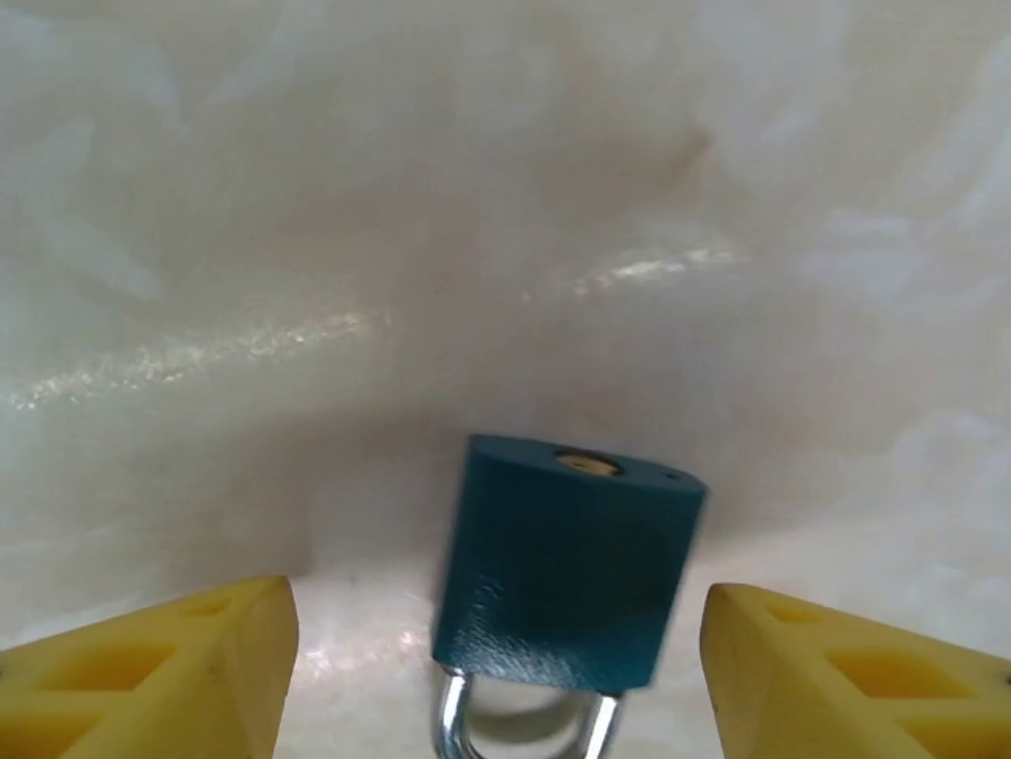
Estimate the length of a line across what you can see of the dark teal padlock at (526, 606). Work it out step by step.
Real size ≈ 3.5 cm
Opposite edges: (439, 590), (666, 632)
Size in the image = √((666 − 439)² + (632 − 590)²) = 231 px
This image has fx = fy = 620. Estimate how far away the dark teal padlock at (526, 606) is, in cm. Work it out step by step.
Depth = focal length × real size / size in the image = 620 × 3.5 / 231 = 9.4 cm
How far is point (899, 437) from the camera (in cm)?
10.6
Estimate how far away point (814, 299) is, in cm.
10.0
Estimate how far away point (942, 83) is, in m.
0.09
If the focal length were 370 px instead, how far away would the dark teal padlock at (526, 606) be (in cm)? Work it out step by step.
Depth = focal length × real size / size in the image = 370 × 3.5 / 231 = 5.6 cm
